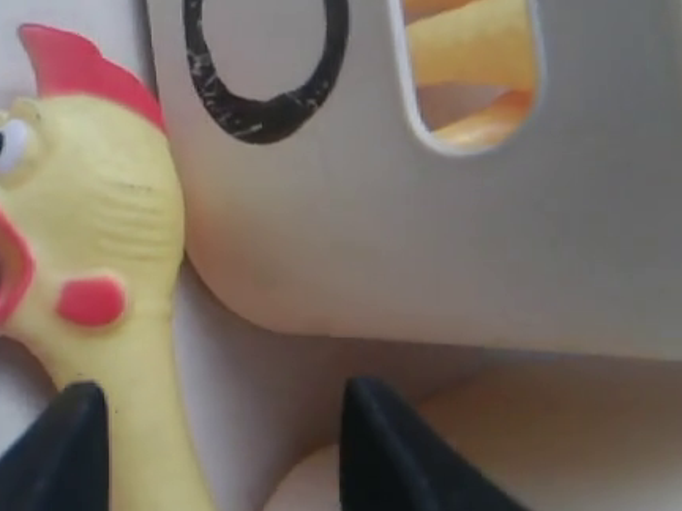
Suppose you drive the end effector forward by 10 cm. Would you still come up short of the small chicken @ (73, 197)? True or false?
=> False
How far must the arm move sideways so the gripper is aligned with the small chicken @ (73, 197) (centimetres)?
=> 3.4 cm to the left
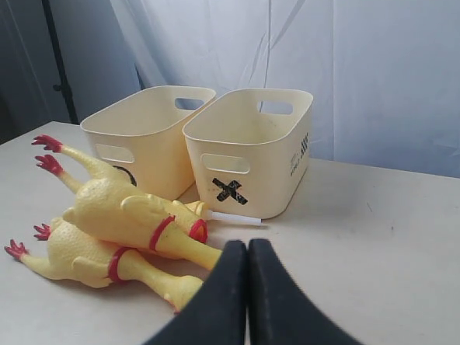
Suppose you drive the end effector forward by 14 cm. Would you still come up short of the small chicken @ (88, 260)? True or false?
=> True
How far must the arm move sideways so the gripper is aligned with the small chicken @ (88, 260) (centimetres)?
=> 20.0 cm to the left
